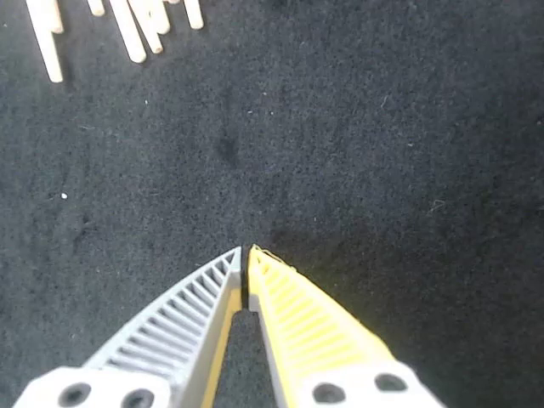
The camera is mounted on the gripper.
distance camera to the spot at <14, 182> ... 16.7 cm
depth at the spot at <484, 146> ... 14.3 cm
Distance (the spot at <14, 182>, the spot at <510, 55>) ... 20.5 cm
3D distance between the spot at <464, 189> and the spot at <261, 229> ... 7.7 cm
the spot at <261, 229> vs the spot at <263, 275> closest ... The spot at <263, 275>
depth of the spot at <29, 92> ... 16.9 cm
straight-line distance the spot at <29, 92> to the spot at <263, 275> ... 13.3 cm
distance camera to the spot at <510, 55> ... 14.3 cm
